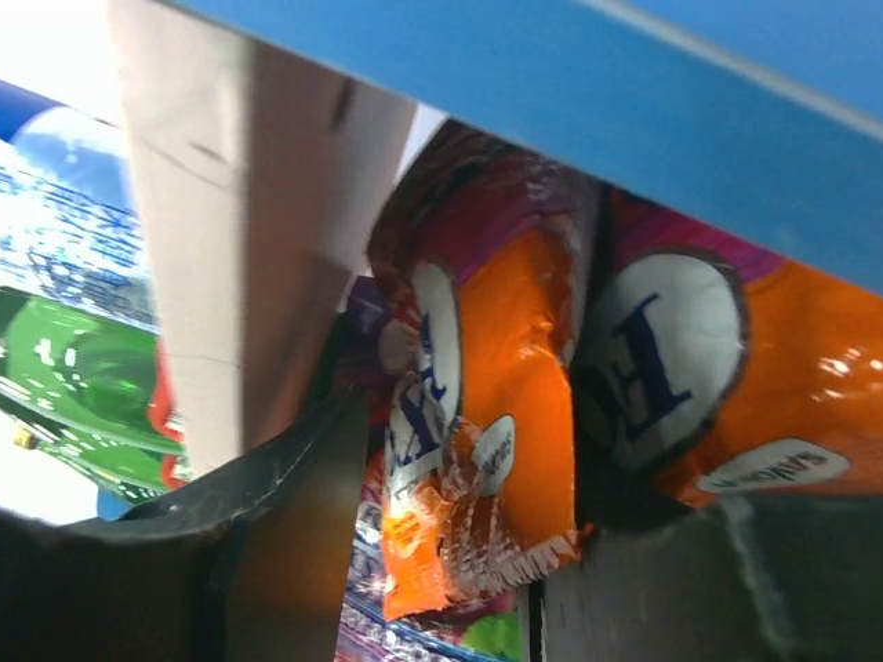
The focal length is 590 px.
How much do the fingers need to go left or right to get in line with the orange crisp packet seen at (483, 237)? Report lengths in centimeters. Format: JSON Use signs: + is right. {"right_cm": 1}
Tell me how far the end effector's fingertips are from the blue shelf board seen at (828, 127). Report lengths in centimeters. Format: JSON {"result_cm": 12}
